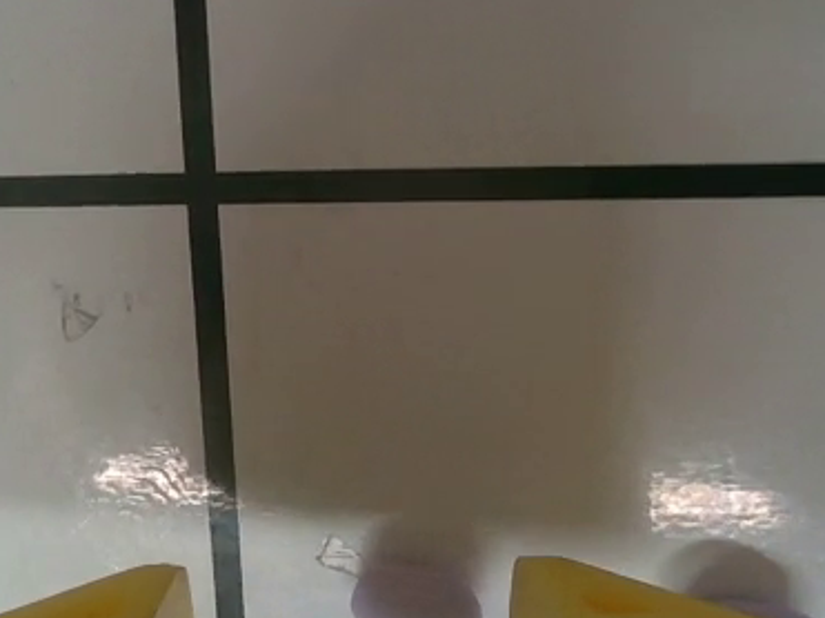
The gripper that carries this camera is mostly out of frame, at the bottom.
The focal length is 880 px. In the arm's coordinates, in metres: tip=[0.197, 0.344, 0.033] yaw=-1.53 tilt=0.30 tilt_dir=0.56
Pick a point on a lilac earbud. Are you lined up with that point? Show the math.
Lilac earbud: at (416, 612)
Where the gripper would land: (374, 508)
Gap right in the image ≈ 0.005 m
Gap up in the image ≈ -0.015 m
Image right, in the arm's axes = (cos(yaw), sin(yaw)) = (cos(-1.53), sin(-1.53)) = (0.041, -0.999)
Image up, in the arm's axes = (-sin(yaw), cos(yaw)) = (0.999, 0.041)
Move = gap right * image right + gap up * image up = 0.005 * (0.041, -0.999) + (-0.015) * (0.999, 0.041) = (-0.015, -0.006) m
New position = tip + move = (0.197, 0.344) + (-0.015, -0.006) = (0.182, 0.338) m
Distance to move = sqrt((-0.015)^2 + (-0.006)^2) = 0.016 m
Lined up (within 0.02 m)? 0.016 < 0.02, so yes
